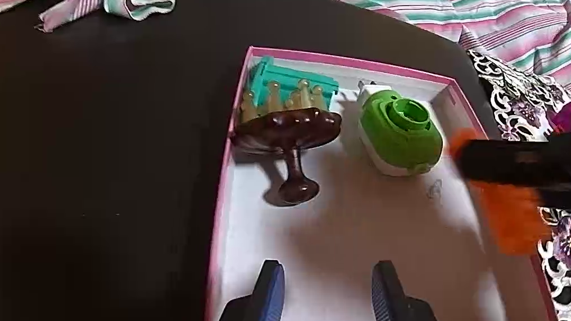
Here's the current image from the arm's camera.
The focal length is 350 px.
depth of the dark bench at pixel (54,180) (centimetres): 17.4
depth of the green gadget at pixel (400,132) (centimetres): 21.5
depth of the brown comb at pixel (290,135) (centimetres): 18.5
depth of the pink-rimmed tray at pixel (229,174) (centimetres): 18.7
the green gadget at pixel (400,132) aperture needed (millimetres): 53
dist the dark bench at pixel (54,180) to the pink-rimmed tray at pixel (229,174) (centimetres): 12.4
